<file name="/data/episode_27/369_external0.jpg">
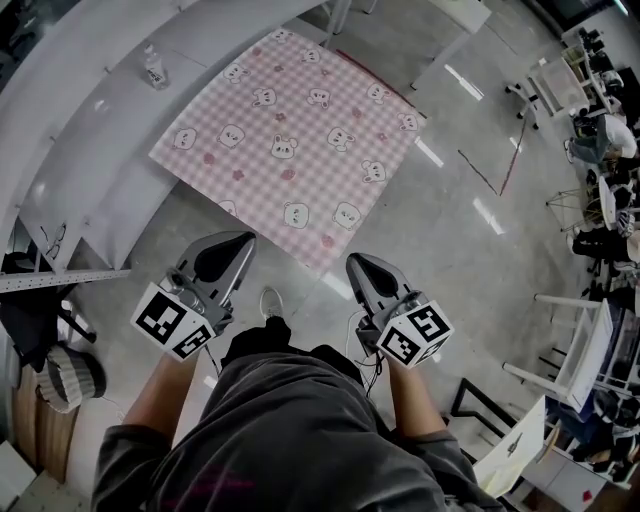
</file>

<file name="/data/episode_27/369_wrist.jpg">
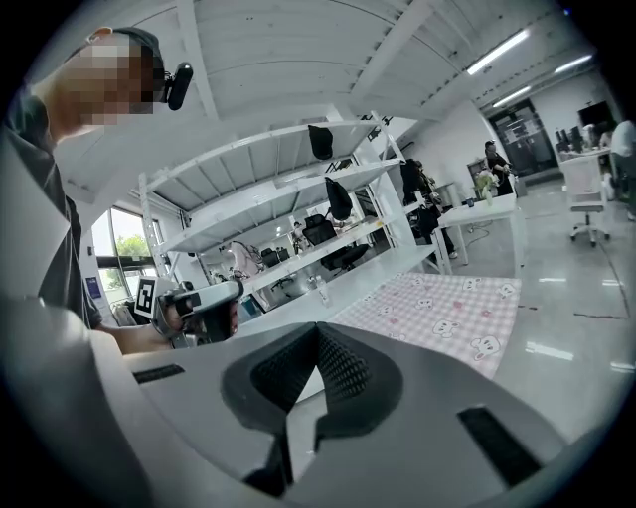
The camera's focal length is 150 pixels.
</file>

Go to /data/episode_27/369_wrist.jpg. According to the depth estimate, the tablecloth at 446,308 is 18 in from the camera.
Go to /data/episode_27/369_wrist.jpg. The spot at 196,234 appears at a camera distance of 27 in.
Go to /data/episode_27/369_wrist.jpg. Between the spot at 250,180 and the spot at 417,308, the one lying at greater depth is the spot at 250,180.
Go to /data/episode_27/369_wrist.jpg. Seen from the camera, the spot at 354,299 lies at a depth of 36 in.
